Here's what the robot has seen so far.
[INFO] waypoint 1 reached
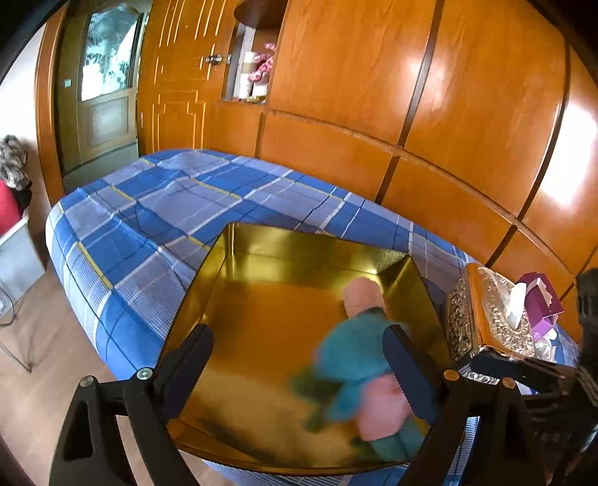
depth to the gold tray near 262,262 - 32.5 centimetres.
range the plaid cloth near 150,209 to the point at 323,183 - 41.9 centimetres.
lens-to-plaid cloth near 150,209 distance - 37.0 centimetres.
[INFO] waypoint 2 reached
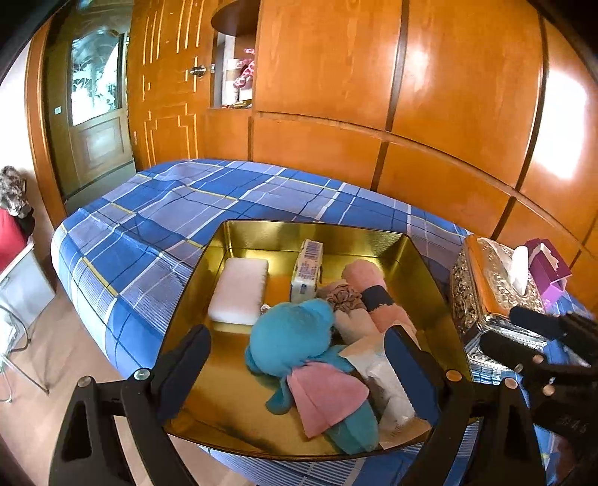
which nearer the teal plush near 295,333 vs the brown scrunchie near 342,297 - The teal plush.
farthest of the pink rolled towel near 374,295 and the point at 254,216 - The point at 254,216.
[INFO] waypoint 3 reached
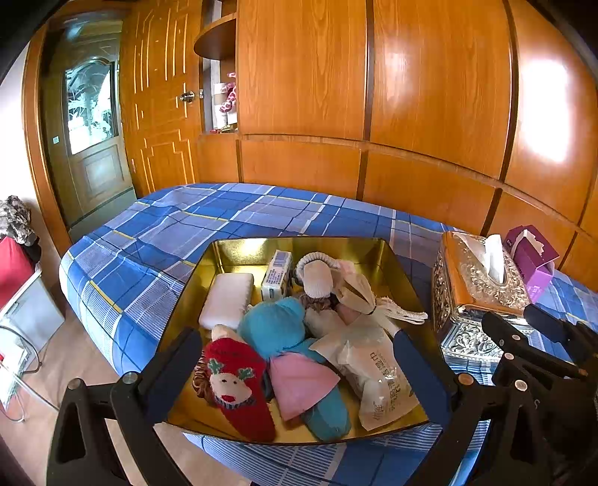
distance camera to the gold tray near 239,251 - 35.7 centimetres.
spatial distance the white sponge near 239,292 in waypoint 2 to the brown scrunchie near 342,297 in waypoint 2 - 11.2 centimetres.
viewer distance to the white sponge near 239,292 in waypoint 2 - 24.9 centimetres.
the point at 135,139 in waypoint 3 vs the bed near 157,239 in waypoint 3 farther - The point at 135,139 in waypoint 3.
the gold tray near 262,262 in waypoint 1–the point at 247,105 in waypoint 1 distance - 54.2 centimetres.
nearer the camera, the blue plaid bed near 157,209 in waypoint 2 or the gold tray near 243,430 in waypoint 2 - The gold tray.
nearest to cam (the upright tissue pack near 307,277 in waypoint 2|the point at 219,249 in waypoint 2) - The upright tissue pack near 307,277 in waypoint 2.
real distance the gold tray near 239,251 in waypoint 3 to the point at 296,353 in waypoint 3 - 20.8 centimetres.
